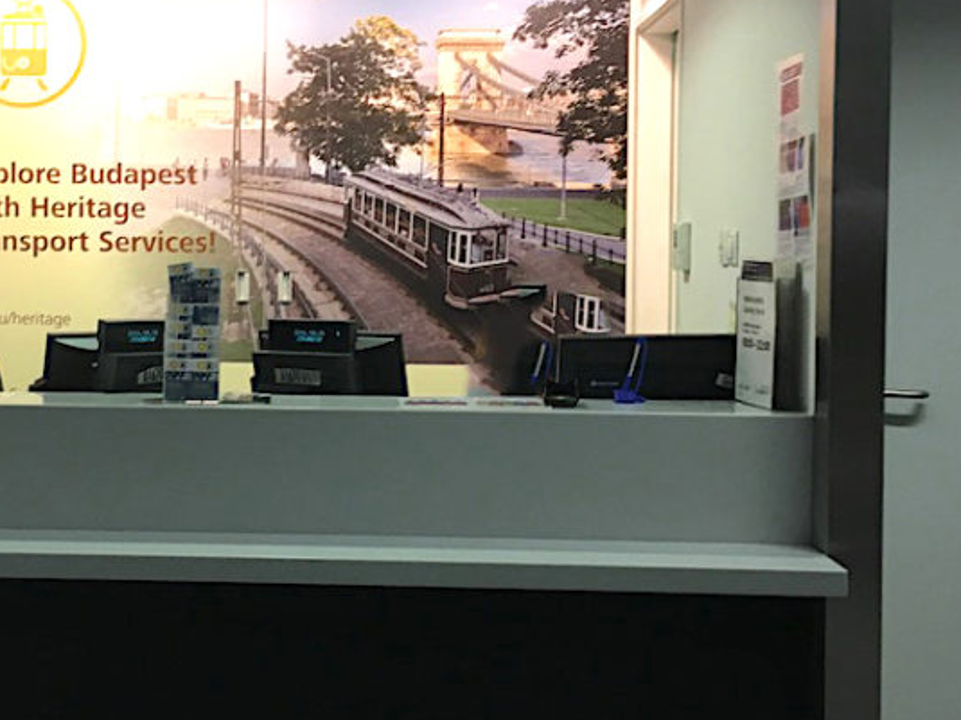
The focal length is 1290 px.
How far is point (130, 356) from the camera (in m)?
3.46
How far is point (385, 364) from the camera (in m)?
3.63
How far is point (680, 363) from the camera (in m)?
3.24
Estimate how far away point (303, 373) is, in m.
3.38
